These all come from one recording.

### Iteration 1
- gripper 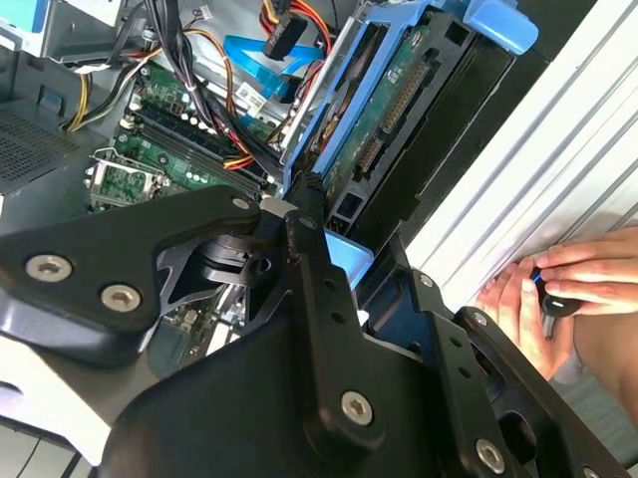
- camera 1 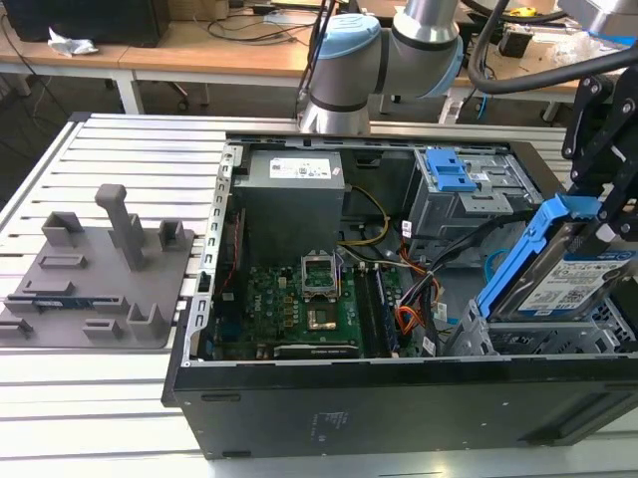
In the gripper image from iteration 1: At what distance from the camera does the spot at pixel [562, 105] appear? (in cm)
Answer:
38.4

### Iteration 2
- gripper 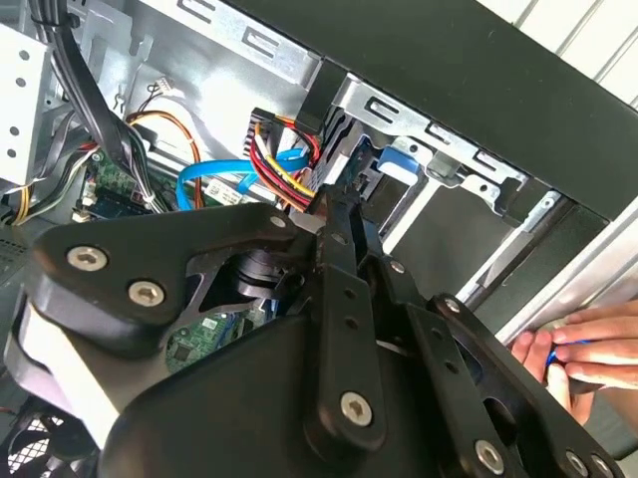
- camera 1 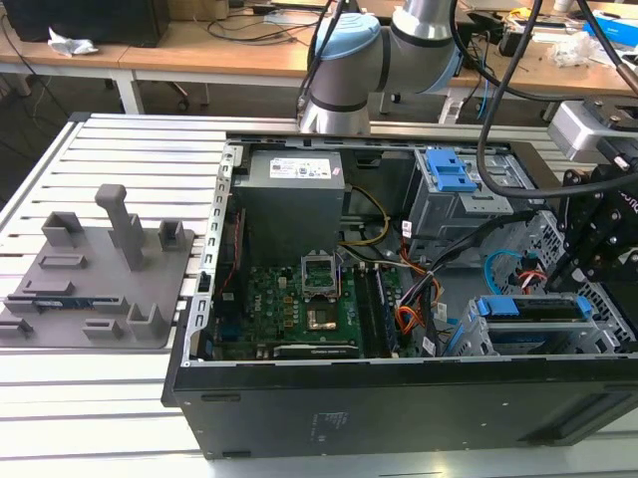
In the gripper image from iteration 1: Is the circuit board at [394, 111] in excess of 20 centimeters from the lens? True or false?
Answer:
false
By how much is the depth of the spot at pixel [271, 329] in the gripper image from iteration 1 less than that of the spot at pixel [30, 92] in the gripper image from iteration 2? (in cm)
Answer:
6.6
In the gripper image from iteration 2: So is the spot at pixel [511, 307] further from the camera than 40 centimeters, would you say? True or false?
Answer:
false
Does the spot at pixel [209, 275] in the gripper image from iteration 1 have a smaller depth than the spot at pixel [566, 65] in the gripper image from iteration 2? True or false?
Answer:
true
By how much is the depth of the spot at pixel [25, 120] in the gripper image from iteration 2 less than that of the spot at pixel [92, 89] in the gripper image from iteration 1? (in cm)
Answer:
21.1
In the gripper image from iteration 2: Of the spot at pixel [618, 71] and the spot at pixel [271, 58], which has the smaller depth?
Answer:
spot at pixel [271, 58]
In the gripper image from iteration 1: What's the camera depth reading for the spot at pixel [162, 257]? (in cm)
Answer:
8.5
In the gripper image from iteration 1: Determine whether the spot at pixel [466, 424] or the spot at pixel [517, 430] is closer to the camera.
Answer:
spot at pixel [466, 424]
